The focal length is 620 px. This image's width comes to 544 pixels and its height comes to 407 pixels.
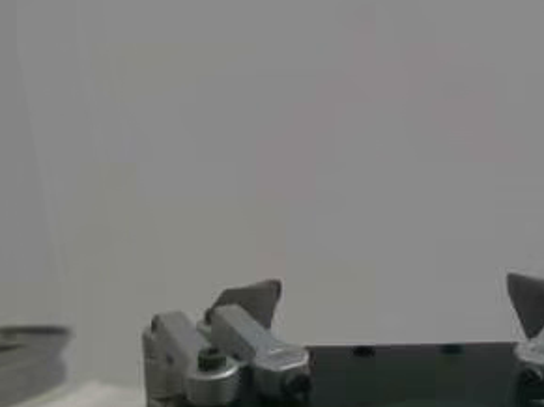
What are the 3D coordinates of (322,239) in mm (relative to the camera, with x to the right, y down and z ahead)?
(55, 38, 656)

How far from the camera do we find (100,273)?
0.677 metres

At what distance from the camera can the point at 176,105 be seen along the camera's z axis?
0.681 m

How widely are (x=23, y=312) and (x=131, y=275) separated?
0.111m

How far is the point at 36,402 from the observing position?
0.281m

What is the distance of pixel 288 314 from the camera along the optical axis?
655 millimetres

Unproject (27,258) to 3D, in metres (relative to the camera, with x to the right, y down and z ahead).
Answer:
(-0.245, 0.054, 0.683)

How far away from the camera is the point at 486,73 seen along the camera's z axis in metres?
0.639

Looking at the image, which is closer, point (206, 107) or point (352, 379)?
point (352, 379)

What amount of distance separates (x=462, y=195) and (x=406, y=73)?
0.475 ft

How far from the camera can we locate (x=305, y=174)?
662mm

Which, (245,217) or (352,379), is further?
(245,217)

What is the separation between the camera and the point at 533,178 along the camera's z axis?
626mm

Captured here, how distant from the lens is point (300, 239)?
2.164ft

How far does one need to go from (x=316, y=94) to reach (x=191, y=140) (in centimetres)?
14.2

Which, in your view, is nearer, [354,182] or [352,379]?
[352,379]

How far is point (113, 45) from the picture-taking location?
2.266ft

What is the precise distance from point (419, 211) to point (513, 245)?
0.106 meters

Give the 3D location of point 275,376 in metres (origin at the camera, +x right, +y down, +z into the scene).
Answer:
(0.002, 0.041, 0.150)

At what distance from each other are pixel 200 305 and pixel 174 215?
0.097 metres

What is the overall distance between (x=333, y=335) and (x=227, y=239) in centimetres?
14.9
